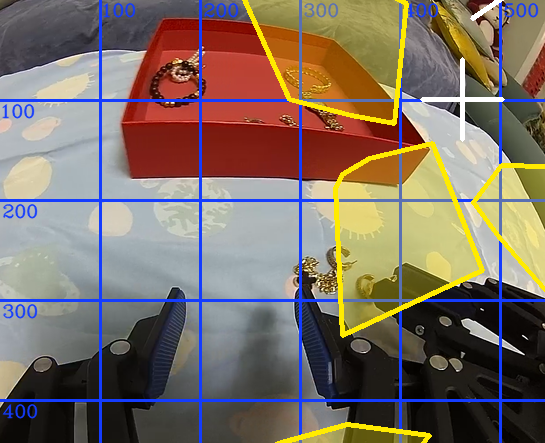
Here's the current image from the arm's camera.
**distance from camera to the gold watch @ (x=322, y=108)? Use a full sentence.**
As far as I can tell, the gold watch @ (x=322, y=108) is 10.9 in from the camera.

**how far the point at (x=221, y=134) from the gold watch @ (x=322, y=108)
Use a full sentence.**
The segment joining the point at (x=221, y=134) and the gold watch @ (x=322, y=108) has a length of 6.3 in.

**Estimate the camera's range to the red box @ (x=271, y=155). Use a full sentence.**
As far as I can tell, the red box @ (x=271, y=155) is 7.3 in from the camera.

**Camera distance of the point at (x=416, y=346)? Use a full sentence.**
Seen from the camera, the point at (x=416, y=346) lies at a depth of 6.3 in.

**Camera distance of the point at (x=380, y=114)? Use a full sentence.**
The camera sees the point at (x=380, y=114) at a depth of 10.5 in.

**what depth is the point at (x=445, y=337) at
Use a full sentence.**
The picture puts the point at (x=445, y=337) at a depth of 3.8 in.

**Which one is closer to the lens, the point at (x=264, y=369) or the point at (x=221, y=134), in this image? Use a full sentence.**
Comparing the point at (x=264, y=369) with the point at (x=221, y=134), the nearer to the camera is the point at (x=264, y=369).

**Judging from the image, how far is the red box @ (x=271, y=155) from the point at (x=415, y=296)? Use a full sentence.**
Measured point to point, the red box @ (x=271, y=155) and the point at (x=415, y=296) are 5.0 in apart.

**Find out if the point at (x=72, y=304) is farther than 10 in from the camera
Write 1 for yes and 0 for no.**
0

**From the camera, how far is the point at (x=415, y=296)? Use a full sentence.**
The distance between the lens and the point at (x=415, y=296) is 4.9 in.

